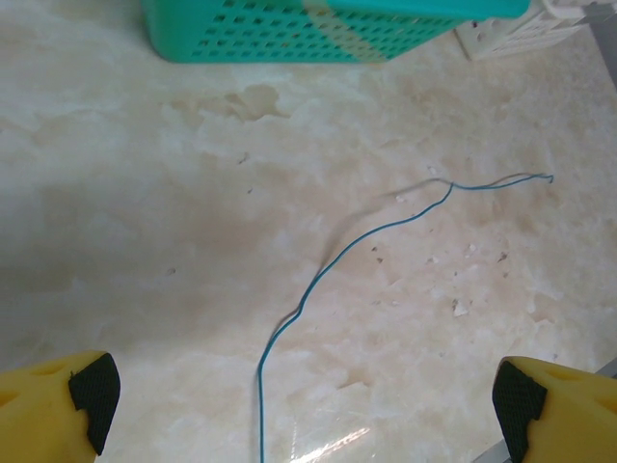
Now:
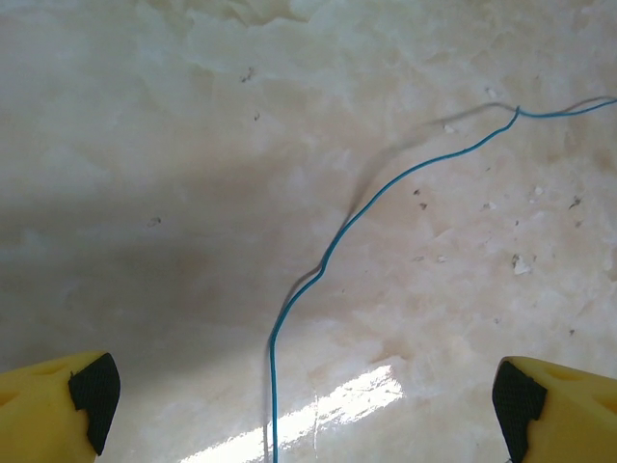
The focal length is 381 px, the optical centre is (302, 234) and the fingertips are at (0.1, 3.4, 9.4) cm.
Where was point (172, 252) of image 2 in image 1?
[182, 296]
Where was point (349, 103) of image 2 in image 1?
[321, 179]
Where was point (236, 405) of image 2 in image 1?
[231, 421]
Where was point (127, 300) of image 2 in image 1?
[147, 334]
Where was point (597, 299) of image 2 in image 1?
[523, 337]
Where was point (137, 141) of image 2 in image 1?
[158, 209]
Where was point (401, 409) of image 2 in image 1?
[364, 428]
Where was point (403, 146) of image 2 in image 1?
[363, 212]
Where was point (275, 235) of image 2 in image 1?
[263, 283]
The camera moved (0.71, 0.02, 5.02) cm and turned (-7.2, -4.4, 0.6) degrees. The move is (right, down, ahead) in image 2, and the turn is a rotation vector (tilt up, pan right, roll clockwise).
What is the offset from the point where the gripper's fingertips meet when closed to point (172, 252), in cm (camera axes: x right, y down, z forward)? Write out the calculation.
Same point in image 1: (182, 296)
Lens distortion: small
With the camera's turn undone = (182, 296) rotated by (7.2, 4.4, -0.6) degrees = (215, 248)
Shift in x = 215 - 172 = 43 px
Pixels from centre = 215 - 302 = -87 px
Depth = (focal length × move right - pixels from centre × move ahead) / shift = (381 × 0.71 - (-87) × 5.02) / 43 = (270.51 - (-436.74)) / 43 = 707.25 / 43 = 16.4 cm
Right of the camera = (x - centre x) × depth / focal length = (172 - 302) × 16.4 / 381 = -5.6 cm
Down from the camera = (y - centre y) × depth / focal length = (252 - 234) × 16.4 / 381 = 0.8 cm
From the fingertips = (right, down, depth) - fingertips = (-5.6, 0.8, 16.4) - (0.1, 3.4, 9.4) = (-5.7, -2.6, 7.0) cm
Between the fingers? no
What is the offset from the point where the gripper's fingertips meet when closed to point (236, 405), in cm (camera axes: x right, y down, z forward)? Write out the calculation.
Same point in image 1: (231, 421)
Lens distortion: small
With the camera's turn undone = (231, 421) rotated by (7.2, 4.4, -0.6) degrees = (265, 364)
Shift in y = 364 - 405 = -41 px
Pixels from centre = 364 - 234 = 130 px
Depth = (focal length × move down - pixels from centre × move ahead) / shift = (381 × 0.02 - 130 × 5.02) / (-41) = (7.62 - 652.6) / (-41) = -644.98 / (-41) = 15.7 cm
Right of the camera = (x - centre x) × depth / focal length = (236 - 302) × 15.7 / 381 = -2.7 cm
Down from the camera = (y - centre y) × depth / focal length = (405 - 234) × 15.7 / 381 = 7.0 cm
From the fingertips = (right, down, depth) - fingertips = (-2.7, 7.0, 15.7) - (0.1, 3.4, 9.4) = (-2.8, 3.6, 6.3) cm
Between the fingers? no
